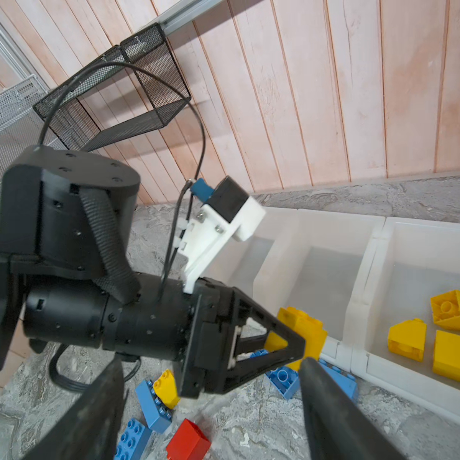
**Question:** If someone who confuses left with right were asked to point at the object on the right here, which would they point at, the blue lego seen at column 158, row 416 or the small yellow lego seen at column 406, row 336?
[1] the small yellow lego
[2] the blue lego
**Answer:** [2] the blue lego

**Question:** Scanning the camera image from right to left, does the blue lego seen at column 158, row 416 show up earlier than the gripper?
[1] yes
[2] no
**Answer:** [2] no

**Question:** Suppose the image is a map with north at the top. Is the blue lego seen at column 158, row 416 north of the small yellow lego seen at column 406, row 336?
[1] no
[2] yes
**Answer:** [1] no

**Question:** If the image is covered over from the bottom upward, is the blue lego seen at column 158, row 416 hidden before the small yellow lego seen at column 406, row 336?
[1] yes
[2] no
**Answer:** [1] yes

